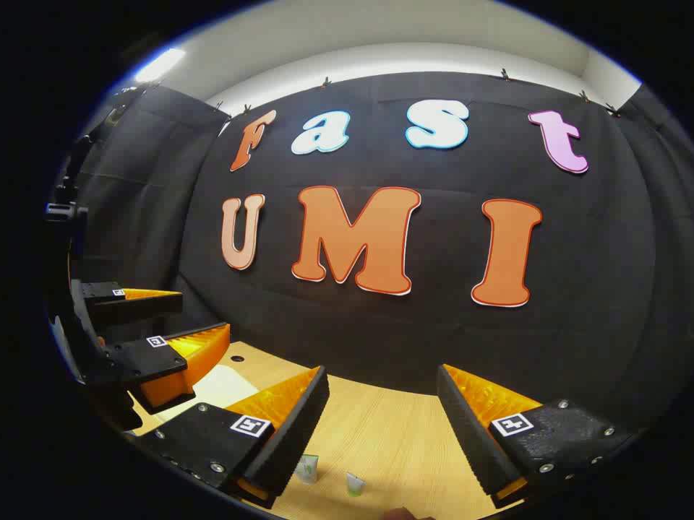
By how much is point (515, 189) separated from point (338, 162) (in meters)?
0.518

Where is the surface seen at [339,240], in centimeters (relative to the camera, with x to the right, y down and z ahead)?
(-2.2, -6.0, 64.6)

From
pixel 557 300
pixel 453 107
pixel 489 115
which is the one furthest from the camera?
pixel 453 107

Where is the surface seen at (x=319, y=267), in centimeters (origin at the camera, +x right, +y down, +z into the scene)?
(-8.2, 2.5, 67.9)

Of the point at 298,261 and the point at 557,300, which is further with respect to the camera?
the point at 298,261

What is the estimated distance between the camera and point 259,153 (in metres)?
0.841

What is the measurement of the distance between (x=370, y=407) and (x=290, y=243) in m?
0.610

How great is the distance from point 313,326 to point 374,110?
2.705 feet

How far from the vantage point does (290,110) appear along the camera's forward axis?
2.623 feet

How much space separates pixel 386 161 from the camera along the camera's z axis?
1.972 ft

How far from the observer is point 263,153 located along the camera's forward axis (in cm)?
82.7

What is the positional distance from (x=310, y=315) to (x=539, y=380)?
764 millimetres

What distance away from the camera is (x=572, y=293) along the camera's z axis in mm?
394

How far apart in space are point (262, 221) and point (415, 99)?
701 mm

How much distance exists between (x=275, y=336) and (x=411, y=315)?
1.676 feet

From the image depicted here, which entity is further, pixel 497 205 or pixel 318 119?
pixel 318 119

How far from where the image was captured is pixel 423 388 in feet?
1.921

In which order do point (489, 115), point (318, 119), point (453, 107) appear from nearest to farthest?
point (489, 115) < point (453, 107) < point (318, 119)

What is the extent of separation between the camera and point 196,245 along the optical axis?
0.997 m

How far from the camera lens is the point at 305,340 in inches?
28.88

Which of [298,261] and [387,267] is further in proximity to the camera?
[298,261]

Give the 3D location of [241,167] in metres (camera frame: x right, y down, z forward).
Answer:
(-0.479, -0.461, 0.884)

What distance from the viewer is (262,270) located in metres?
0.785
